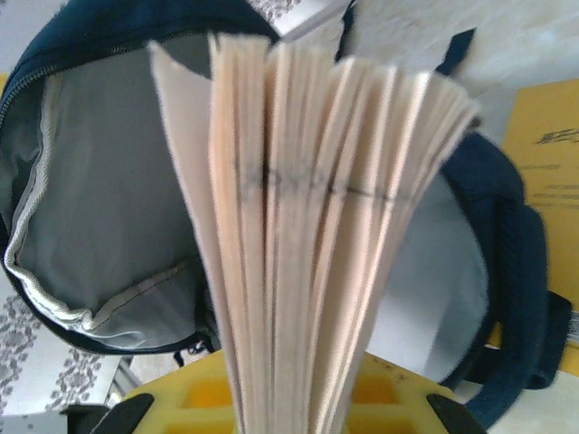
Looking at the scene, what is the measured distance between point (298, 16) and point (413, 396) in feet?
2.516

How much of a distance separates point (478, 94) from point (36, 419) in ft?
1.977

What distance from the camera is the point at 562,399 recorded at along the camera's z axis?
217 millimetres

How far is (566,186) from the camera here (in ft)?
0.801

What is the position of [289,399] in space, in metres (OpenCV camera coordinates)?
(0.000, 0.028, 0.055)

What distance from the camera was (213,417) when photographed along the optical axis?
0.059 metres

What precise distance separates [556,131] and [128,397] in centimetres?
31.8

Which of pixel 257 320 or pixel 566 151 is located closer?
pixel 257 320

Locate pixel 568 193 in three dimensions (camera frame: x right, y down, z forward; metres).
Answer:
(0.192, -0.019, 0.242)

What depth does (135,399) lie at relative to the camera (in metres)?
0.063

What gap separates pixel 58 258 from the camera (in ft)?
0.760

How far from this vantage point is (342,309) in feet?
0.189

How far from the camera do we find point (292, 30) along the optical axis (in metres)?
0.731

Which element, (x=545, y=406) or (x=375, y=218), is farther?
(x=545, y=406)

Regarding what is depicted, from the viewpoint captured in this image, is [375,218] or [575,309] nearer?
[375,218]

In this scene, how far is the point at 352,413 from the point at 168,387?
0.112ft

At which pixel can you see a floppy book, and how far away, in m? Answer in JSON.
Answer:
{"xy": [308, 226], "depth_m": 0.055}

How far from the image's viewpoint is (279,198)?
0.178ft
